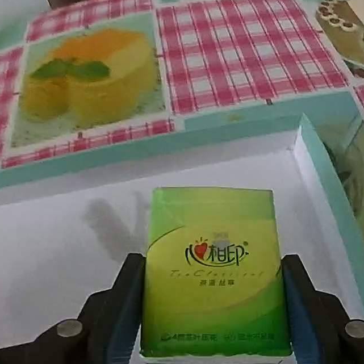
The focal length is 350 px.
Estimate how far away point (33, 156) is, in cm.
20.9
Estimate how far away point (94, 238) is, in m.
0.176
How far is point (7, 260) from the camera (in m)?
0.172
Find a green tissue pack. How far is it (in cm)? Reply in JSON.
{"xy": [213, 273], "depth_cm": 10.6}
